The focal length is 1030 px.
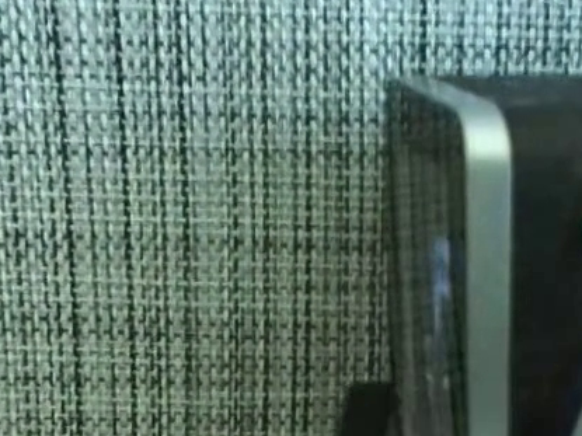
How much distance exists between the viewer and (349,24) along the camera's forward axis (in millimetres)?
189

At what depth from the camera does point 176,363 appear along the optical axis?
20.8cm

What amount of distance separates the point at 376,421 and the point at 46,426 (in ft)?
0.314

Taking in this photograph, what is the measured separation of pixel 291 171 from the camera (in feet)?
0.644

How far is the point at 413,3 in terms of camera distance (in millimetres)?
187

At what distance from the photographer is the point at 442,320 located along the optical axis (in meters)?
0.142

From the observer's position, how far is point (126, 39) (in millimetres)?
196

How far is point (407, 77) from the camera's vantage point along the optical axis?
18.6 cm

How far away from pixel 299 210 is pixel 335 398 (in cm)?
3.9

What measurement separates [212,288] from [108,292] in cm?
2.0

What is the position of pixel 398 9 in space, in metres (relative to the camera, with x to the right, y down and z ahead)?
(0.020, -0.038, 0.187)

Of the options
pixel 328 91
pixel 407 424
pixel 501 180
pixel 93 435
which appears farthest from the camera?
pixel 93 435

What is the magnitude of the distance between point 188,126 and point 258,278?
0.102 feet

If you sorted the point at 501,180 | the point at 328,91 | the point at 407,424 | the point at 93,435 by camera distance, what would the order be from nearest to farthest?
1. the point at 501,180
2. the point at 407,424
3. the point at 328,91
4. the point at 93,435

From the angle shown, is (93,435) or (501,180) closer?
(501,180)

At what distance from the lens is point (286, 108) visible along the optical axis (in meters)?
0.194

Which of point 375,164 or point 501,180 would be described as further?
point 375,164

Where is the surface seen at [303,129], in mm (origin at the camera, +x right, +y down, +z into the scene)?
(3, -16, 194)

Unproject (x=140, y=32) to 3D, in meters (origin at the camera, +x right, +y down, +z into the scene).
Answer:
(-0.026, -0.033, 0.195)

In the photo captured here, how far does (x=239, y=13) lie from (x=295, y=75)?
0.57 inches

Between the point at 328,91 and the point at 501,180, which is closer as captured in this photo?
the point at 501,180

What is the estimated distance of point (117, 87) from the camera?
0.197m

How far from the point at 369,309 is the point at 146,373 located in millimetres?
46
